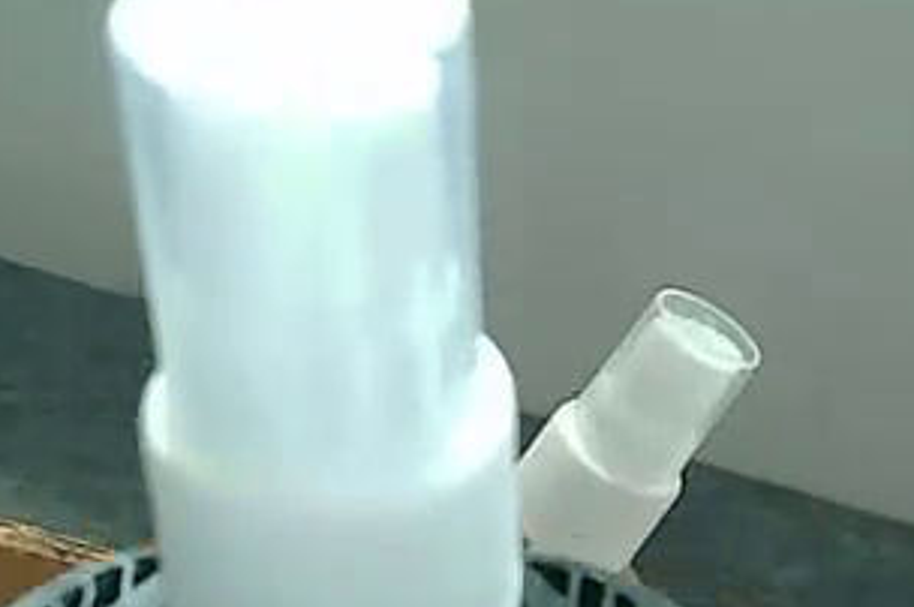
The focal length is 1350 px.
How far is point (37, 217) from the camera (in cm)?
42.8
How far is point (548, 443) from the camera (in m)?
0.200
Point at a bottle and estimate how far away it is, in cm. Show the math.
Location: (608, 455)
Edge pixels: (577, 394), (680, 467)
Apparent size = √((680 − 577)² + (467 − 394)²) = 126 px
Physical size ≈ 1.8 cm
Depth = focal length × physical size ÷ apparent size = 1350 × 1.8 ÷ 126 = 19.3 cm
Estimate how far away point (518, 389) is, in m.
0.410
